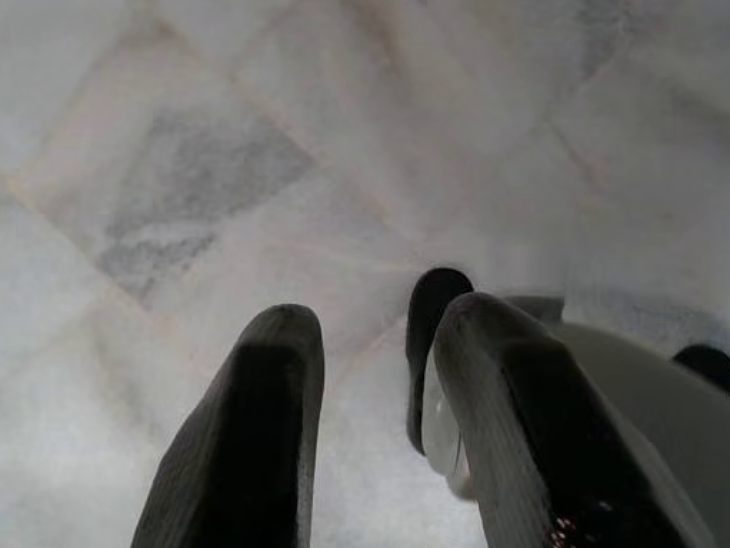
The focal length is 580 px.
How much distance separates the camera from point (623, 254)? Use a full sentence.
In camera coordinates, point (623, 254) has a depth of 63.4 centimetres.
distance camera point (476, 23)
Use a full sentence.
The distance between the lens and point (476, 23) is 63.8 centimetres.
How far does the camera sit from point (25, 467)? Use a full sentence.
Relative to the camera, point (25, 467) sits at a depth of 66.3 centimetres.
Report the point-to-point distance between point (479, 163) and point (25, 467). Use a full sentence.
Measured in 3D, the distance from point (479, 163) to point (25, 467) is 62.5 centimetres.
Work out how far point (67, 94) is from the camera's viewpoint. Use a full sentence.
The range from the camera to point (67, 94) is 65.4 centimetres.
How far are point (67, 94) and point (476, 23) from each other? Tell me briefly.
Straight-line distance, point (67, 94) to point (476, 23): 46.3 centimetres.
Report the depth value at point (262, 239). Use a full sentence.
Point (262, 239) sits 64.5 centimetres from the camera.
